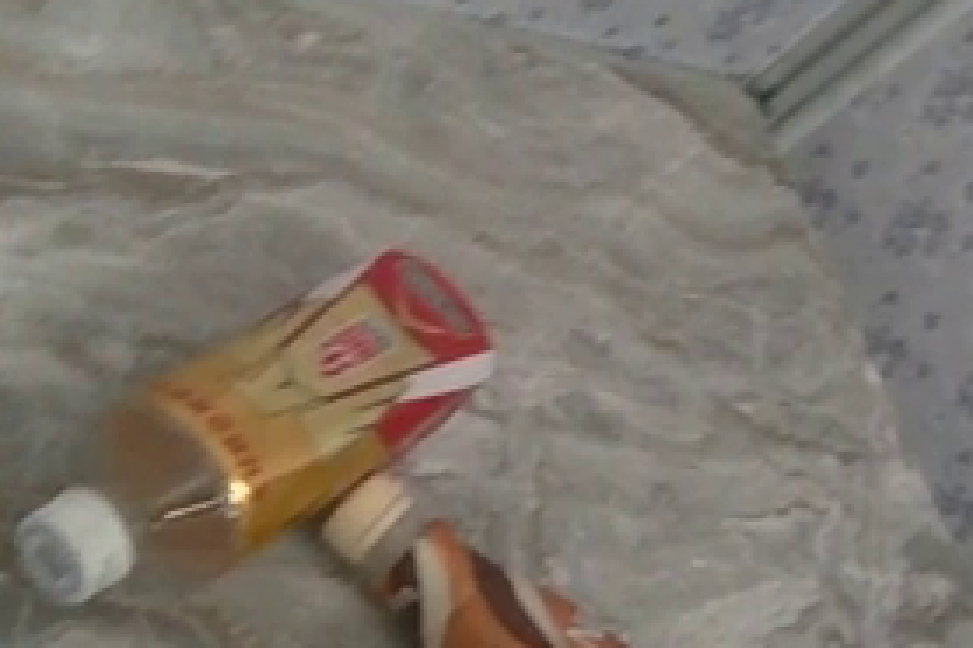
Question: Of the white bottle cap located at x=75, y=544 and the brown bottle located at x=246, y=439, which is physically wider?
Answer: the brown bottle

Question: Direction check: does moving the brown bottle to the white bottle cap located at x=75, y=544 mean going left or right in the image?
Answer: left

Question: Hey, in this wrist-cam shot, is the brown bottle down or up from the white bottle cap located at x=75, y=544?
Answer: up

